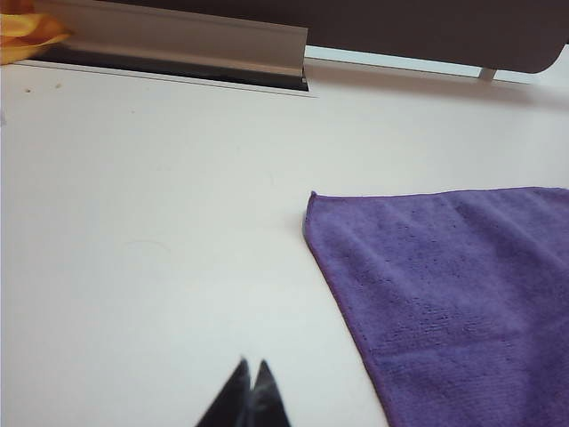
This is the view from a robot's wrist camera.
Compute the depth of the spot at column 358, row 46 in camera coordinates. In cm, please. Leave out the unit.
62.4
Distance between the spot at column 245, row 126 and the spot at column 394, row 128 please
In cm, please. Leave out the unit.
17.7
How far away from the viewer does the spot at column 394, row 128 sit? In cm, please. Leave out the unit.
48.0
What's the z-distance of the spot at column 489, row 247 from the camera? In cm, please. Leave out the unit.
32.2
